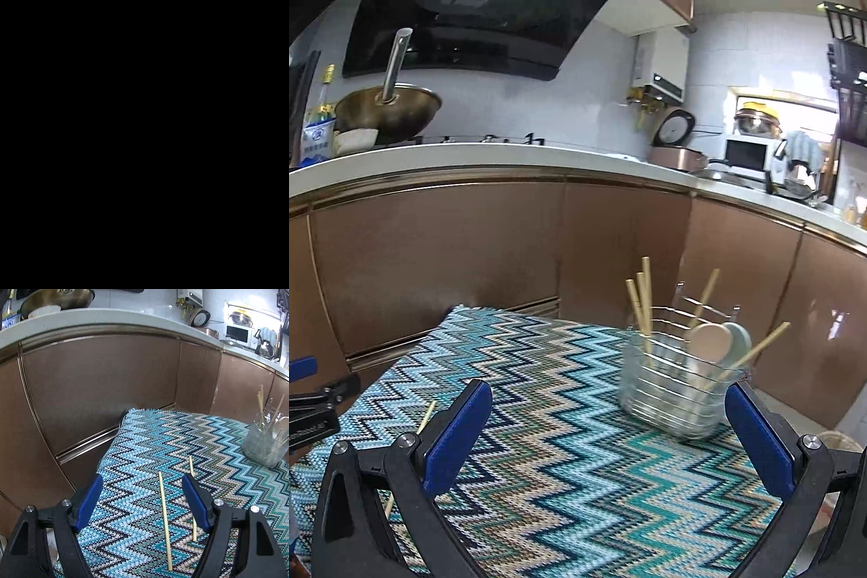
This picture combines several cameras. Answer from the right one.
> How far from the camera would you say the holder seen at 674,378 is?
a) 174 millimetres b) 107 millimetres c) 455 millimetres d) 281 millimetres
d
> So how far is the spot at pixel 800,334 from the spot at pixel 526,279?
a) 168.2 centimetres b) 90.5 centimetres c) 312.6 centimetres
b
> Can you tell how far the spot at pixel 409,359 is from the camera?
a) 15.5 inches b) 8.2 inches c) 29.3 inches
a
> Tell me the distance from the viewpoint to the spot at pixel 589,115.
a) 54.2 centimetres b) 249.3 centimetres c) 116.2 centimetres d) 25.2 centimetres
c
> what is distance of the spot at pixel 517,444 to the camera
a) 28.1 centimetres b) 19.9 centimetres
a
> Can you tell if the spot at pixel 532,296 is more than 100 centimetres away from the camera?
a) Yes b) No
b
